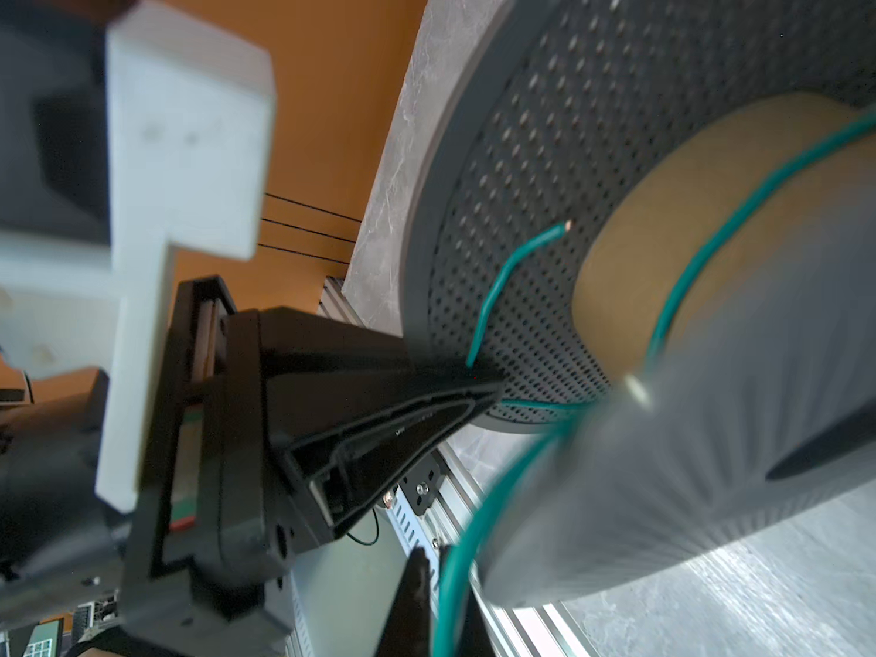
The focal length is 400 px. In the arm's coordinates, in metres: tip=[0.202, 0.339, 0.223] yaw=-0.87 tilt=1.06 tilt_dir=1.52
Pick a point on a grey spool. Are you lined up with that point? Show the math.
Grey spool: at (592, 81)
Going straight down, the gripper lands at: (725, 475)
Offset right in the image: about 0.043 m (measured in the arm's xy plane; from this camera angle, the point appears left of the landing spot)
Offset up in the image: about 0.098 m
Image right, in the arm's axes = (cos(yaw), sin(yaw)) = (cos(-0.87), sin(-0.87)) = (0.645, -0.764)
Image up, in the arm's axes = (-sin(yaw), cos(yaw)) = (0.764, 0.645)
Move = offset right * image right + offset up * image up = 0.043 * (0.645, -0.764) + 0.098 * (0.764, 0.645) = (0.103, 0.030) m
Target = tip + move = (0.202, 0.339) + (0.103, 0.030) = (0.305, 0.369) m
Distance to move = sqrt(0.103^2 + 0.030^2) = 0.107 m
Lined up (within 0.02 m)? 0.107 >= 0.02, so no
